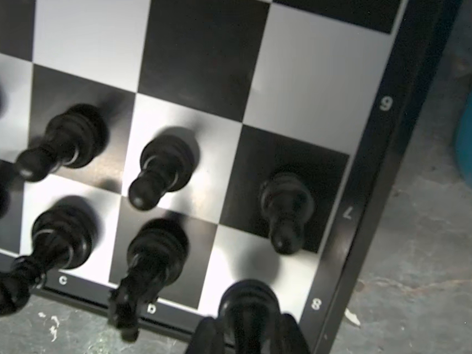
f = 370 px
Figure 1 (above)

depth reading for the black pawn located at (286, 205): 10 centimetres
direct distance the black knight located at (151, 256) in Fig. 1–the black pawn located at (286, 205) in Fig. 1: 4 centimetres
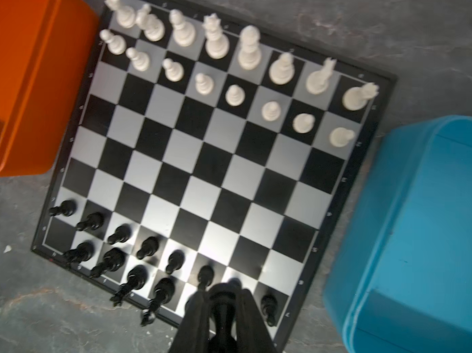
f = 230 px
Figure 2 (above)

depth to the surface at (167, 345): 25 centimetres
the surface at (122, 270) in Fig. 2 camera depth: 23 centimetres
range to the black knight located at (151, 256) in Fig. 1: 11 centimetres
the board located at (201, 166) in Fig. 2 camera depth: 22 centimetres
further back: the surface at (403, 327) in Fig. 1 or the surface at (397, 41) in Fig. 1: the surface at (403, 327) in Fig. 1
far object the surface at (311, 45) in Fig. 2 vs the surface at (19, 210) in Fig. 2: the surface at (19, 210) in Fig. 2
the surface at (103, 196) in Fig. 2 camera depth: 22 centimetres
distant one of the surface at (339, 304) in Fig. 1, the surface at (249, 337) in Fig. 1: the surface at (339, 304) in Fig. 1
